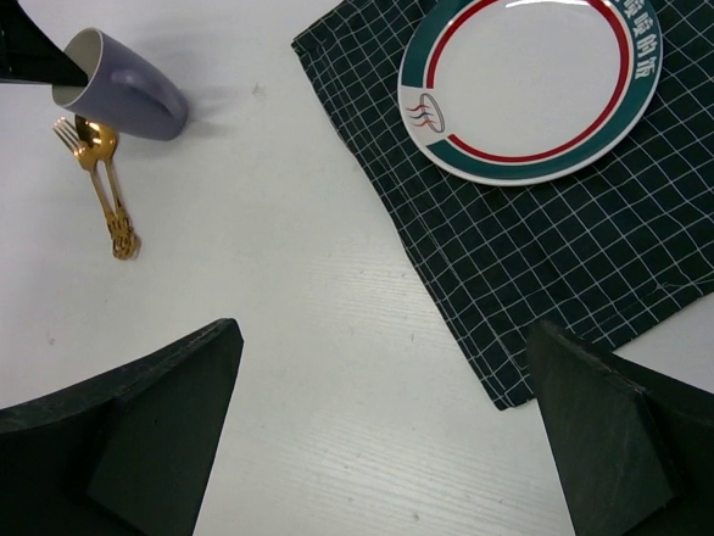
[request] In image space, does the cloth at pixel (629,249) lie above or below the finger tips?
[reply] above
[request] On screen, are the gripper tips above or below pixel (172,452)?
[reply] above
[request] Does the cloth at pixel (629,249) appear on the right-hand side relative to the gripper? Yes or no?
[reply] yes
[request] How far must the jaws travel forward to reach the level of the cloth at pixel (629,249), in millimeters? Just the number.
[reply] 143
